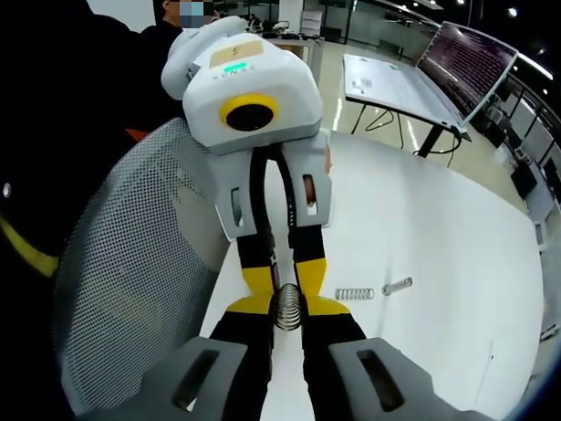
Point [156, 187] has a depth from the camera of seven inches.
The range from the camera to point [185, 257] is nine inches.
How much farther point [149, 176] is than point [229, 194] from the camera: two inches.
